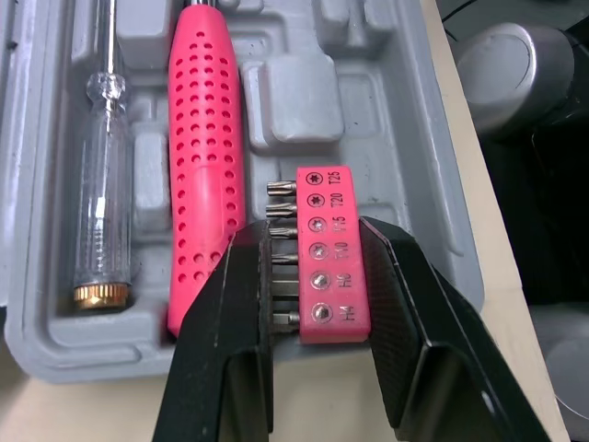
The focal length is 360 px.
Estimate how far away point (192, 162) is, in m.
0.099
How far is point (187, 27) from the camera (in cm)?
10.7
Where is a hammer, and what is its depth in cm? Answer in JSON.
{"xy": [204, 166], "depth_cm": 9.9}
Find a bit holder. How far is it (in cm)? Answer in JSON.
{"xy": [325, 268], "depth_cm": 8.9}
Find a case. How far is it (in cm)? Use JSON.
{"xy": [444, 183], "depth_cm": 10.4}
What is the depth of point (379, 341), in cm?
7.7
